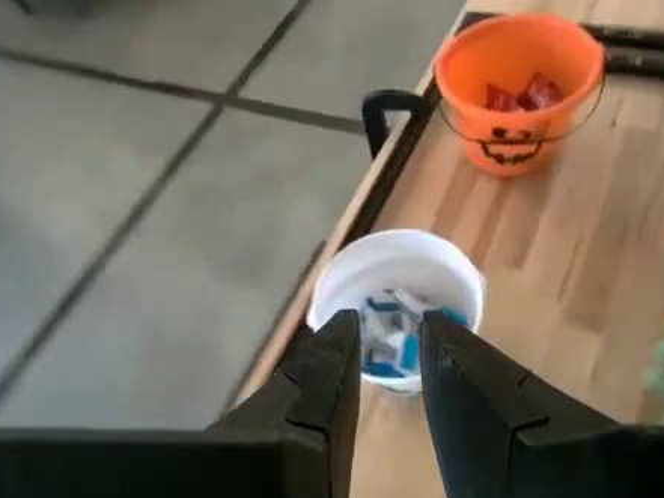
* **the spot at (5, 250) → the spot at (0, 366) length (metres):** 0.56
* **farther object (the spot at (146, 91) | the spot at (0, 366)):** spot at (146, 91)
* **point-to-point distance the spot at (428, 450)–the spot at (48, 331) (metres):** 1.73
* **camera-to-spot at (17, 364) distance (metres):** 1.74
* **relative depth the spot at (5, 250) wrt the spot at (48, 331) (metres):** 0.30
* **sensor-to-spot at (572, 422) distance (metres):** 0.06
* **the spot at (428, 450) depth estimate (metres):** 0.46
